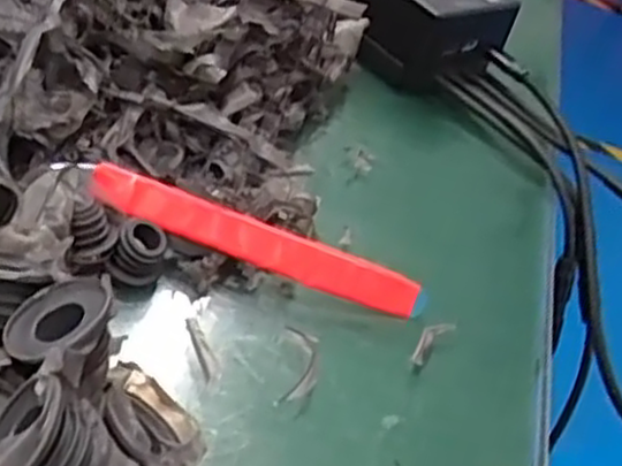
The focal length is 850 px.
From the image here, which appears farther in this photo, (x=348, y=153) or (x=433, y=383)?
(x=348, y=153)

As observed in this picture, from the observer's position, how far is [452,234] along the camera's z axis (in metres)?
0.405

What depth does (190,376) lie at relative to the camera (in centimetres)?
29.4

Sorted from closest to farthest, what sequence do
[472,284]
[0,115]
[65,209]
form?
[65,209] < [0,115] < [472,284]

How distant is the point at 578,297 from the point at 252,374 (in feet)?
0.750

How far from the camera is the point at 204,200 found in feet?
1.053

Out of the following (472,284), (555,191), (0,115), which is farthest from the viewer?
(555,191)

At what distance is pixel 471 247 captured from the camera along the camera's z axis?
40.1cm

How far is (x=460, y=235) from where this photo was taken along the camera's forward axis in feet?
1.330

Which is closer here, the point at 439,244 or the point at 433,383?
the point at 433,383

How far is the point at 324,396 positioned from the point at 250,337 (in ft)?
0.113

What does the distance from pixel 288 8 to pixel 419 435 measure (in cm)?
20.3

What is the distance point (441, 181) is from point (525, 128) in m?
0.075

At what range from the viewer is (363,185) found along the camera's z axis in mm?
407

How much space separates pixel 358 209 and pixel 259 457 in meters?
0.150

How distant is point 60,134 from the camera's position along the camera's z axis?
1.080 feet

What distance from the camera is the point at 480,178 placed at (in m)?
0.439

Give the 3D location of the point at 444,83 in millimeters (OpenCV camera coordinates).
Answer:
(74, -84, 486)

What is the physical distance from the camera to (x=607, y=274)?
135.9 cm

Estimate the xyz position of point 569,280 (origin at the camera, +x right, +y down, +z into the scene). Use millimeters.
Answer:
(132, 24, 453)

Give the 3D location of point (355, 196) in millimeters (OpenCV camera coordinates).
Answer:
(20, -17, 400)

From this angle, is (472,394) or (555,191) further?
(555,191)

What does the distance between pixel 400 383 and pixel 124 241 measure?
0.375ft
